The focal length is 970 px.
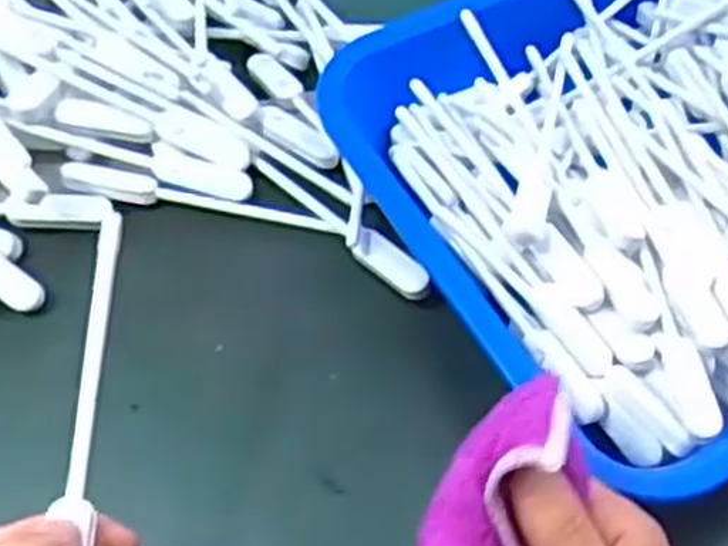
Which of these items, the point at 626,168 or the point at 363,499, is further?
the point at 626,168

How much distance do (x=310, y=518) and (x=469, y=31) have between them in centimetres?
24.0

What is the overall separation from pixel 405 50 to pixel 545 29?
77 millimetres

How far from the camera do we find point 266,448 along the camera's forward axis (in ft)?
1.345

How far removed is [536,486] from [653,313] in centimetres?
12.0

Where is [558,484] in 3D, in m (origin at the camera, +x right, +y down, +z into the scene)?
(0.063, 0.068, 0.307)

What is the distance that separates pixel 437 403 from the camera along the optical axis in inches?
16.22

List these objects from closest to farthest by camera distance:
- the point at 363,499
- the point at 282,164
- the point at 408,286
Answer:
1. the point at 363,499
2. the point at 408,286
3. the point at 282,164

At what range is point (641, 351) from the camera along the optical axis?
0.390 metres

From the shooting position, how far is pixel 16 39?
1.594 feet

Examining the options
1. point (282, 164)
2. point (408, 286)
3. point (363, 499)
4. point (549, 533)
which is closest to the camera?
point (549, 533)

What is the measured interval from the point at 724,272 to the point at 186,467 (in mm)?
243

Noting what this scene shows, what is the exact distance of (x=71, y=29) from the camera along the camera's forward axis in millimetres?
499

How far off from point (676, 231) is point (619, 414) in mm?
88

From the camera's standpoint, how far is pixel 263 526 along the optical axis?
0.394 metres

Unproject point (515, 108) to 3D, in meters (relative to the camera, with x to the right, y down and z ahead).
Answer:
(0.074, -0.079, 0.473)

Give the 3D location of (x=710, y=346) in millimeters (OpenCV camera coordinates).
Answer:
(139, 29, 376)

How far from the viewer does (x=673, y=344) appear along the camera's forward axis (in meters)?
0.384

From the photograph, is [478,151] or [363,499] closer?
[363,499]

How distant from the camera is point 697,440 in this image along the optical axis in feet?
1.197

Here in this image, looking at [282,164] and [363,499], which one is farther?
[282,164]

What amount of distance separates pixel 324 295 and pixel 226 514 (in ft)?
0.354

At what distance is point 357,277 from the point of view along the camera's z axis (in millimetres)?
450
